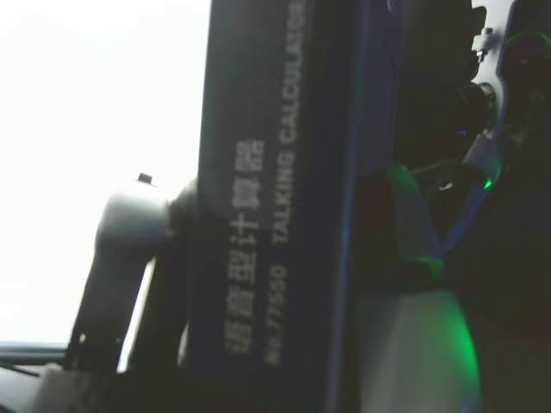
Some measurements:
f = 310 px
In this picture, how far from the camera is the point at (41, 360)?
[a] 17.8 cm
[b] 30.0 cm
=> b
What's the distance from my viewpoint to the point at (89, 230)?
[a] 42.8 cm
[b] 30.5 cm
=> b
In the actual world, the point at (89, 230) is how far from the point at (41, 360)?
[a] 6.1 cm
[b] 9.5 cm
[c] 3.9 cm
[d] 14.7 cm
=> d
